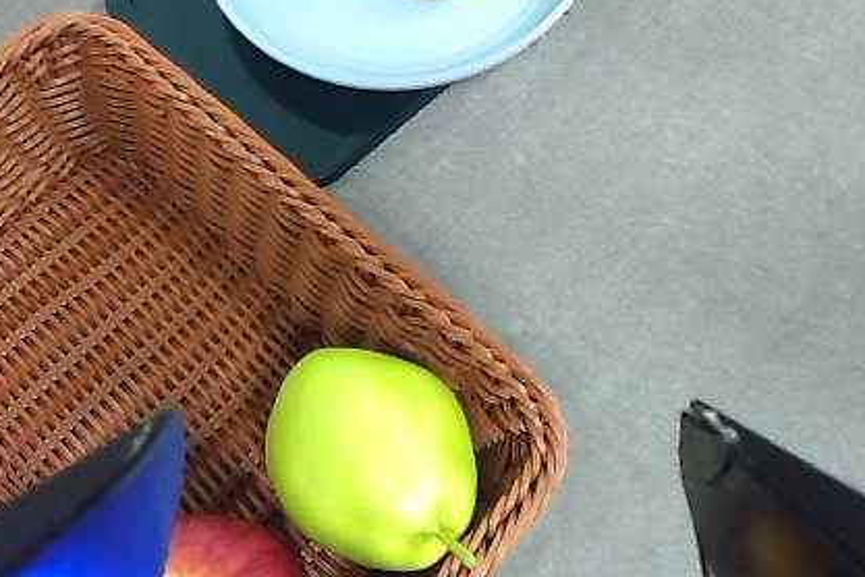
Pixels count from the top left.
What distance lies between the basket located at [75, 254] and the tips of the gripper? Measure in cm. 34.8 centimetres
